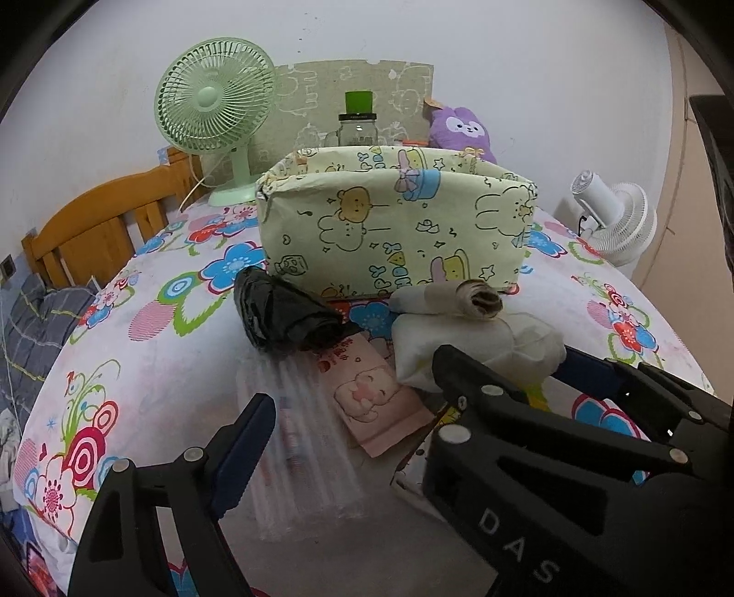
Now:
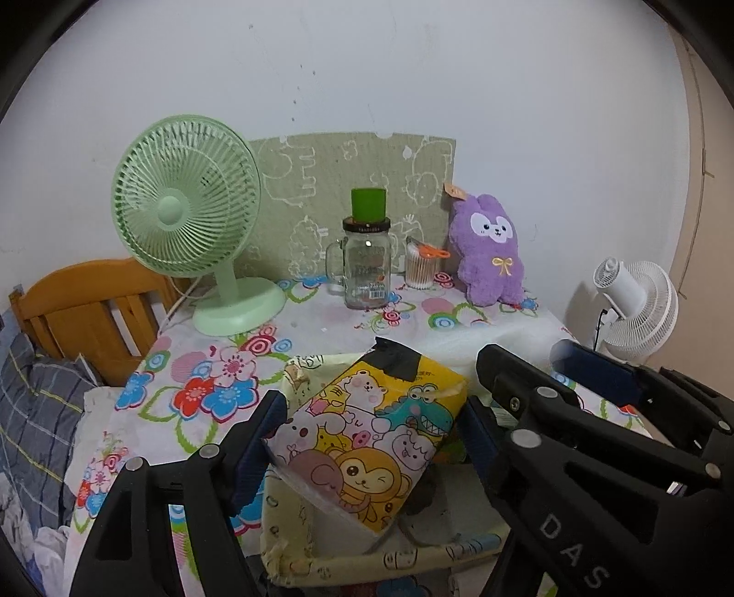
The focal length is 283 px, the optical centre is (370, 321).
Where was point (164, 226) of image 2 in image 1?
[201, 108]
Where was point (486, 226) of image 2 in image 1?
[460, 125]
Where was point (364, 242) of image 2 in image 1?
[355, 126]
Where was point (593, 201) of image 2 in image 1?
[567, 125]
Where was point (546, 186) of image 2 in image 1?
[518, 106]
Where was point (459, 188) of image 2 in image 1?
[438, 102]
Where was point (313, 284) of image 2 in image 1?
hidden
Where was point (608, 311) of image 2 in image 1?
[587, 218]
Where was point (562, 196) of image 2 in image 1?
[535, 116]
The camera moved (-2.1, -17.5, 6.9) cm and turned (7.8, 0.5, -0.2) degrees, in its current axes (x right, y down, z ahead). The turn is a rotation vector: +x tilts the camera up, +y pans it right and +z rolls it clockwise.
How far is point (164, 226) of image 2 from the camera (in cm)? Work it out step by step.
Same point in image 1: (201, 108)
Lens distortion: too large to triangulate
Estimated depth ~ 25.1 cm
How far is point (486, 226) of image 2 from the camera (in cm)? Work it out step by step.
Same point in image 1: (460, 125)
Lens distortion: too large to triangulate
Estimated depth ~ 45.6 cm
